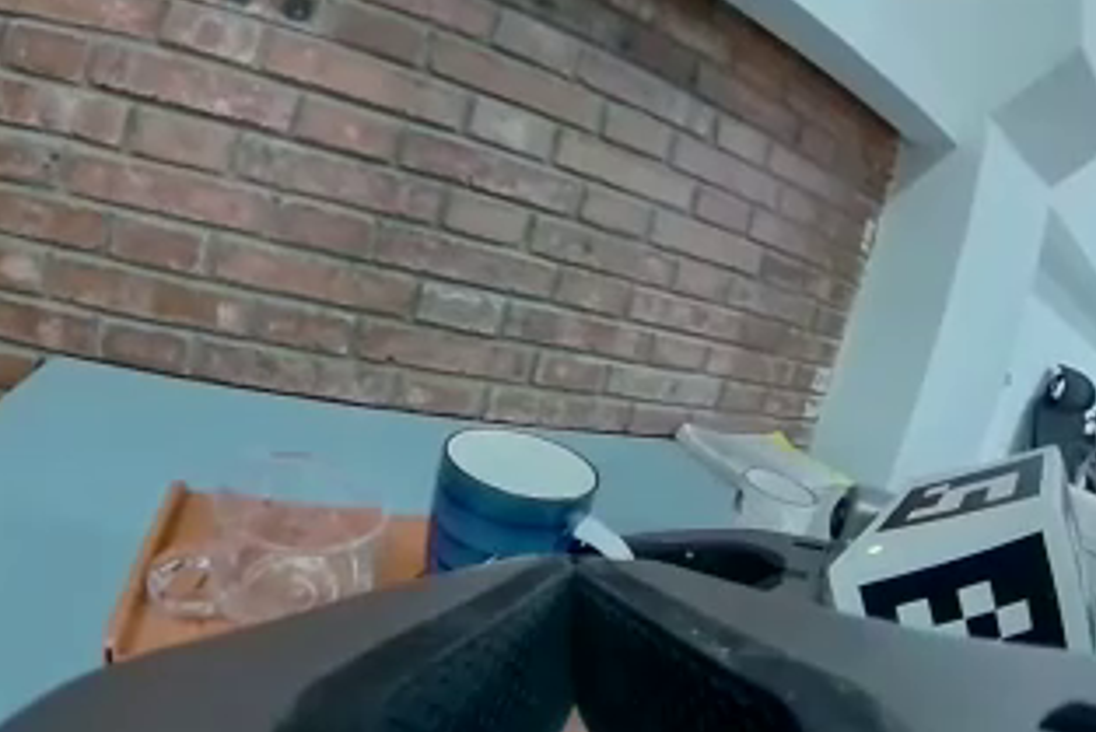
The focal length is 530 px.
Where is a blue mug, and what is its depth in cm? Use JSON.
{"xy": [505, 488], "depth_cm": 21.3}
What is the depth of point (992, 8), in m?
0.77
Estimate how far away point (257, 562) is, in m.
0.21
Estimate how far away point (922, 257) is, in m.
0.88
